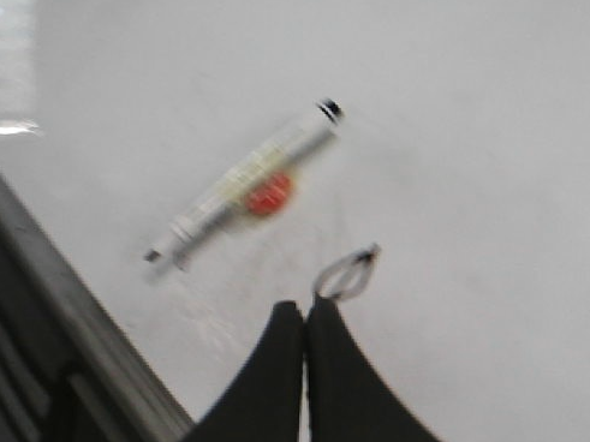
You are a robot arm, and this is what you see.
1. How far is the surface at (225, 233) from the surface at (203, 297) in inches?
roughly 1.6 inches
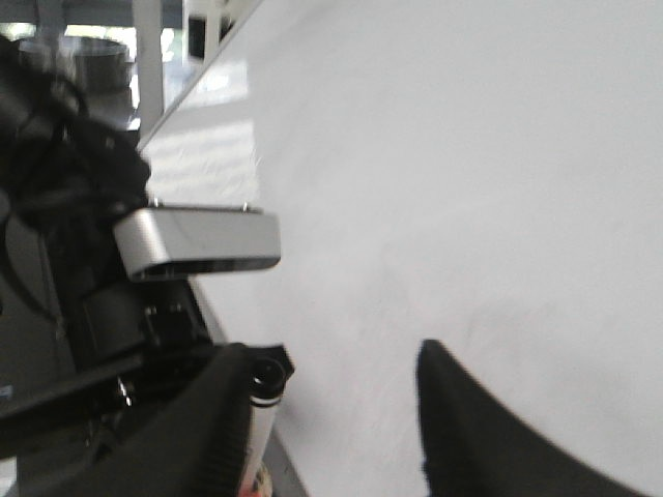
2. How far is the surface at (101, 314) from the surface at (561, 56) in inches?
roughly 13.9 inches
